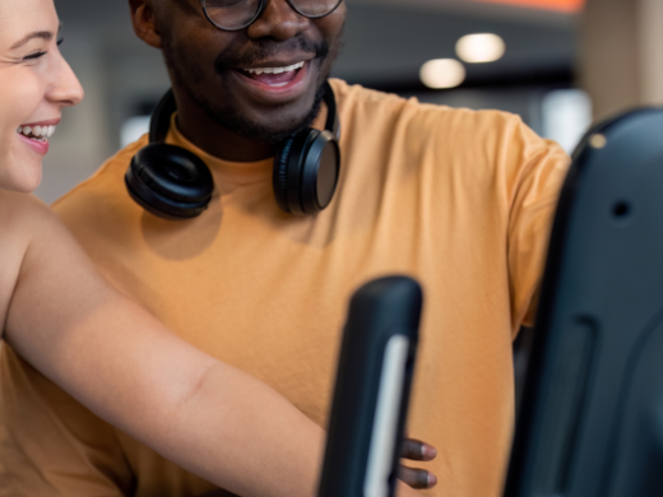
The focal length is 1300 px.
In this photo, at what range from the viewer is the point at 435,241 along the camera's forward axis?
126 cm

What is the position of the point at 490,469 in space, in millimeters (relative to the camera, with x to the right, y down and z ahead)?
(154, 214, 1247)

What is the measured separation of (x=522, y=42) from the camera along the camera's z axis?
1067cm

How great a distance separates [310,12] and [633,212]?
2.22ft

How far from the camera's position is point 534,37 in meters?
10.3

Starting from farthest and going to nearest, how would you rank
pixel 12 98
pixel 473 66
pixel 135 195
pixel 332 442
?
pixel 473 66 > pixel 135 195 > pixel 12 98 > pixel 332 442

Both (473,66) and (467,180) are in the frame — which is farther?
(473,66)

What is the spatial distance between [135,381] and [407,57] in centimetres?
1079

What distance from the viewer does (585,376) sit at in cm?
63

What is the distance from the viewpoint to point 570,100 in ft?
43.8

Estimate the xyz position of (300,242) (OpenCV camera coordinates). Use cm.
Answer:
(-3, -1, 127)

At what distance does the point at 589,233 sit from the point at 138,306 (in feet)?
2.10

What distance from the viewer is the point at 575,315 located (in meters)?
0.62

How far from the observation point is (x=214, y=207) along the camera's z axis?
51.2 inches

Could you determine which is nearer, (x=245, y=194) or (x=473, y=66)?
(x=245, y=194)

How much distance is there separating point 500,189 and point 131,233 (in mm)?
367

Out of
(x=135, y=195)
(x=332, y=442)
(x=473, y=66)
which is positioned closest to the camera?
(x=332, y=442)

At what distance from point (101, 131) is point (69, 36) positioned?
1.10 metres

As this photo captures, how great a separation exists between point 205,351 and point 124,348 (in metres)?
0.12

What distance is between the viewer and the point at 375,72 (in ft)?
42.1

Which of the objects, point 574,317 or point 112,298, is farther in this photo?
point 112,298

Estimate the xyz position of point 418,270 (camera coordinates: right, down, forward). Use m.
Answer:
(0.08, 0.02, 1.25)

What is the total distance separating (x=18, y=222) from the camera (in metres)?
1.19
